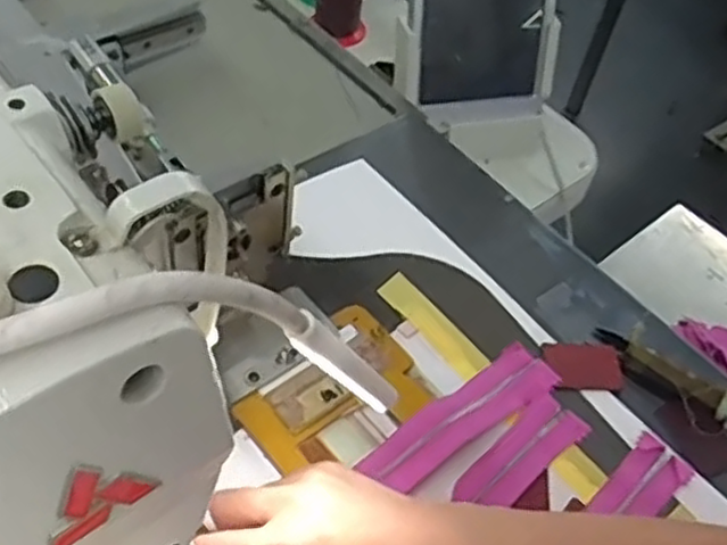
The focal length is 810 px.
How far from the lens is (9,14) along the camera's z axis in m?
0.628

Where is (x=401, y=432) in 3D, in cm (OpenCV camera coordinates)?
(2.3, 9.6, 48.3)

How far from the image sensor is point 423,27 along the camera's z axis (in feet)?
2.512

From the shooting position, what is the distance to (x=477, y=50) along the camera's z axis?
2.598 feet

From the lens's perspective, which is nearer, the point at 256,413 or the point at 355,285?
the point at 256,413

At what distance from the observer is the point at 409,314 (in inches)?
21.41

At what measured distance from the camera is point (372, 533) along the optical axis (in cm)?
39.1

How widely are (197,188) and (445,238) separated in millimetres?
374

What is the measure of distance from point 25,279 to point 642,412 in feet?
1.382

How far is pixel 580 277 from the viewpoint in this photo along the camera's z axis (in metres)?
0.590

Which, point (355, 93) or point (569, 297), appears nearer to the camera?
point (569, 297)

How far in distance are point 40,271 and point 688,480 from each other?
1.361 feet

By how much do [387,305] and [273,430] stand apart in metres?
0.126

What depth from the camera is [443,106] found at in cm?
80.0

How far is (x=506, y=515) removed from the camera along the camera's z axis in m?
0.423

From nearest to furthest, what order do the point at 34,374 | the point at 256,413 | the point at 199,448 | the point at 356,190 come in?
the point at 34,374
the point at 199,448
the point at 256,413
the point at 356,190

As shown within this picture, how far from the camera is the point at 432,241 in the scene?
60.0 centimetres

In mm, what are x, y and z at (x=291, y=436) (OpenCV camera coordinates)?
(-42, 97, 476)

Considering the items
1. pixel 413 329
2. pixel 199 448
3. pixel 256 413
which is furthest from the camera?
pixel 413 329

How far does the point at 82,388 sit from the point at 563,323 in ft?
1.350

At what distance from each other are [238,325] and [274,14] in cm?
38.9

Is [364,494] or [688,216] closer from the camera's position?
[364,494]

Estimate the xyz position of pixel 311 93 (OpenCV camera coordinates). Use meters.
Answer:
(-0.046, -0.156, 0.707)
